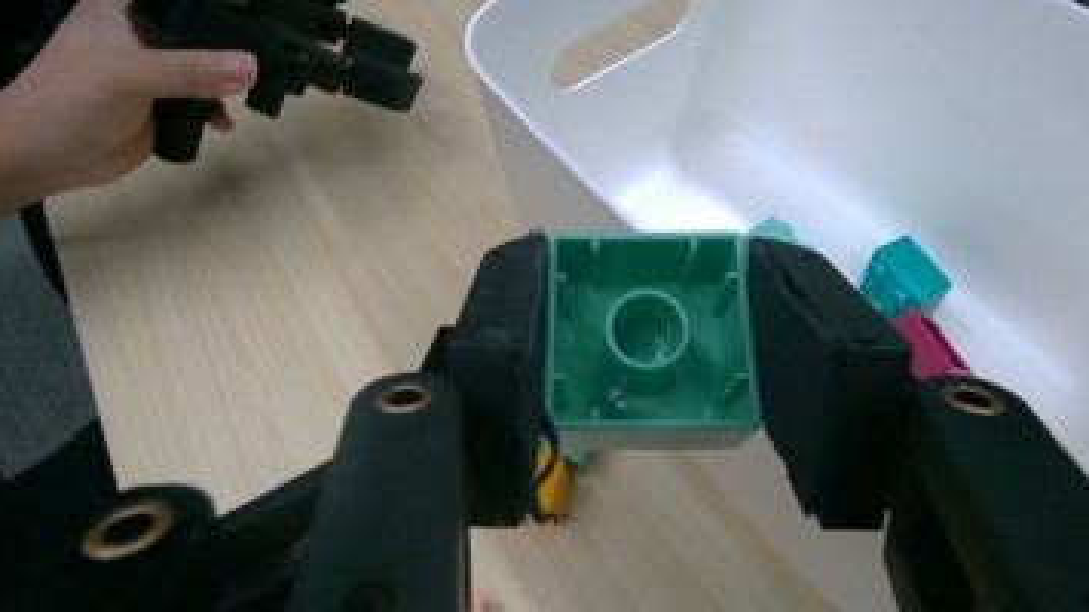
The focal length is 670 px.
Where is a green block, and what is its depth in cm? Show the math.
Location: (650, 387)
Endpoints: (653, 234), (653, 448)
Apparent span = 448 - 234 = 214 px
True span: about 3.4 cm
Distance from the camera = focal length * true span / apparent span = 670 * 3.4 / 214 = 10.6 cm
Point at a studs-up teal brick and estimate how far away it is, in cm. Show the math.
Location: (903, 283)
Endpoints: (876, 253), (932, 314)
Apparent span = sqrt((932 - 876)^2 + (314 - 253)^2) = 83 px
True span: about 3.7 cm
Distance from the camera = focal length * true span / apparent span = 670 * 3.7 / 83 = 29.9 cm
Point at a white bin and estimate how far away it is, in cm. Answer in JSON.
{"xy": [876, 96], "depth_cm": 31.9}
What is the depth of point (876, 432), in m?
0.074
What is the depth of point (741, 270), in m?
0.104
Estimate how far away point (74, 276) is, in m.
0.376
